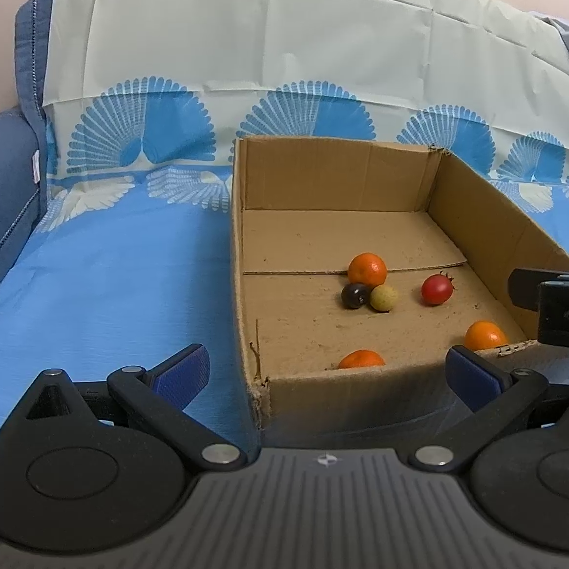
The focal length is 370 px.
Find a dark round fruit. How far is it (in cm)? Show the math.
Location: (353, 296)
Endpoints: (341, 292), (370, 299)
Size in pixels = √((370 - 341)² + (299 - 292)²) = 30 px
True size ≈ 2.9 cm
Distance from the camera = focal length × true size / size in pixels = 370 × 2.9 / 30 = 35.8 cm
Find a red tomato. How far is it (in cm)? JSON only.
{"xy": [436, 289], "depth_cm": 35.8}
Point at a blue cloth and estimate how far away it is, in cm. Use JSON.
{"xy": [96, 286], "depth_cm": 35.5}
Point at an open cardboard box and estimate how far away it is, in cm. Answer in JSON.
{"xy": [335, 169], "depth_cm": 45.9}
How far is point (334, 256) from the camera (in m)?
0.413
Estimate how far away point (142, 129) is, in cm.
52.7
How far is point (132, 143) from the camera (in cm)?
53.1
